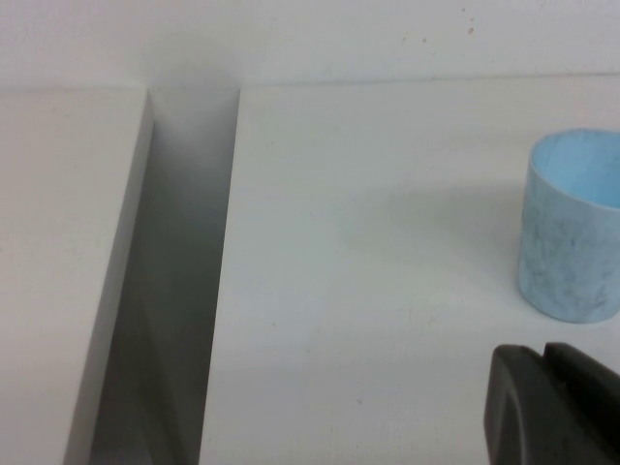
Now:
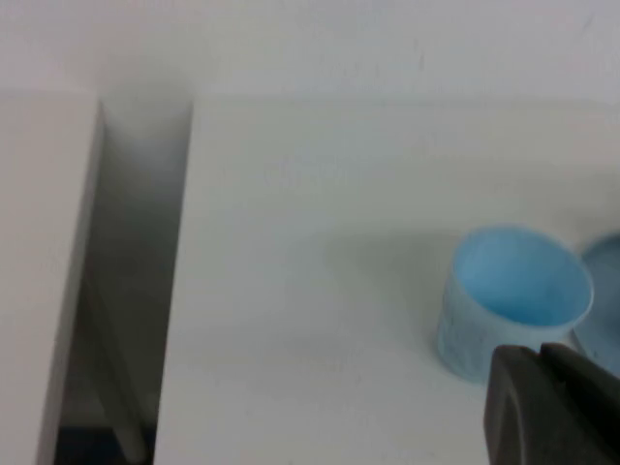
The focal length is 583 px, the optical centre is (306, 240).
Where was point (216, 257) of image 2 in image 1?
[266, 210]
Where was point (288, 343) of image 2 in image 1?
[346, 282]
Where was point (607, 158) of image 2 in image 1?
out of view
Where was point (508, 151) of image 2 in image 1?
[572, 116]
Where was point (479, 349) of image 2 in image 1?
[571, 258]
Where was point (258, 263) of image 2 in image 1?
[310, 214]
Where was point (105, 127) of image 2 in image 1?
[153, 122]
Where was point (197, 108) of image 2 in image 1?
[243, 92]
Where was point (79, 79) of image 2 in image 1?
[128, 68]
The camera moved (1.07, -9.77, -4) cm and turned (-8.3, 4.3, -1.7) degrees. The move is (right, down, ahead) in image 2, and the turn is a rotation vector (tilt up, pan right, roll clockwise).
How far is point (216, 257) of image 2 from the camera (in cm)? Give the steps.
Same point in image 1: (266, 210)
Lens distortion: small
With the camera's turn undone = (266, 210) rotated by (8.3, -4.3, 1.7) degrees = (223, 122)
Shift in y = 122 - 257 = -135 px
Pixels from centre = 122 - 240 = -118 px
Depth = (focal length * move down - pixels from centre * move ahead) / shift = (583 * (-9.77) - (-118) * (-4)) / (-135) = (-5695.91 - 472) / (-135) = -6167.91 / (-135) = 45.7 cm
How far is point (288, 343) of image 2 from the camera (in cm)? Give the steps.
Same point in image 1: (346, 282)
Lens distortion: small
With the camera's turn undone = (346, 282) rotated by (8.3, -4.3, 1.7) degrees = (302, 198)
Shift in y = 198 - 343 = -145 px
Pixels from centre = 198 - 240 = -42 px
Depth = (focal length * move down - pixels from centre * move ahead) / shift = (583 * (-9.77) - (-42) * (-4)) / (-145) = (-5695.91 - 168) / (-145) = -5863.91 / (-145) = 40.4 cm
